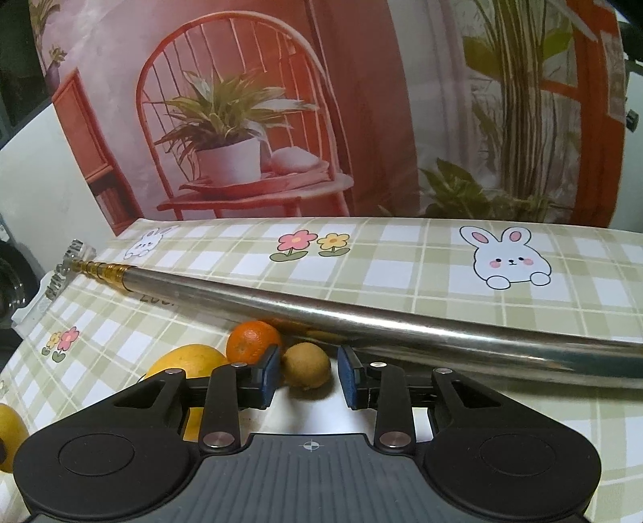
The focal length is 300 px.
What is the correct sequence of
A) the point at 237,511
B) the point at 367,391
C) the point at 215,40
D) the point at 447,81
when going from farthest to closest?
1. the point at 215,40
2. the point at 447,81
3. the point at 367,391
4. the point at 237,511

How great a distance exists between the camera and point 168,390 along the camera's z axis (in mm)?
78

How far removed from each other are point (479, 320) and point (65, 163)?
4.727 feet

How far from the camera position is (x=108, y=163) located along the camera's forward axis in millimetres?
600

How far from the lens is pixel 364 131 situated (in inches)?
16.66

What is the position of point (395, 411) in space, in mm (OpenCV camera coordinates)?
(22, 33, 69)

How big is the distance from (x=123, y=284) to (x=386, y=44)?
1.519ft

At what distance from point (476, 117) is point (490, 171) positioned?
0.090 m

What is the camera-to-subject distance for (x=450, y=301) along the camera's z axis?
197 millimetres

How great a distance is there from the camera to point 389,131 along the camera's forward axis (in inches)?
16.13

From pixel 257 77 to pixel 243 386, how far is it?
18.75 inches

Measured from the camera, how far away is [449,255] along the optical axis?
9.19 inches

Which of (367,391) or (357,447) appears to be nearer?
(357,447)

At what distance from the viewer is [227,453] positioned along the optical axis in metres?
0.054

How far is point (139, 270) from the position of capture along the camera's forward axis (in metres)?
0.294

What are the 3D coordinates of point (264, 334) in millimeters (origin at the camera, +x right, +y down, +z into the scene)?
(-27, 32, 179)

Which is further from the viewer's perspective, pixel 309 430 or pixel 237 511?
pixel 309 430

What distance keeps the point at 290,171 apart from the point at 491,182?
0.344 metres

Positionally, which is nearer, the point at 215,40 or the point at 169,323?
the point at 169,323

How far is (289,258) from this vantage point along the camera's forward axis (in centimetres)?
28.5

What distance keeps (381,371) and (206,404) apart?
56mm

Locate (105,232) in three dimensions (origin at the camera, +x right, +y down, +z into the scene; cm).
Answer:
(-64.3, -15.7, 78.8)

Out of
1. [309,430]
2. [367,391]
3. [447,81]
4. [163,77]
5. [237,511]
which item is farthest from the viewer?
[163,77]
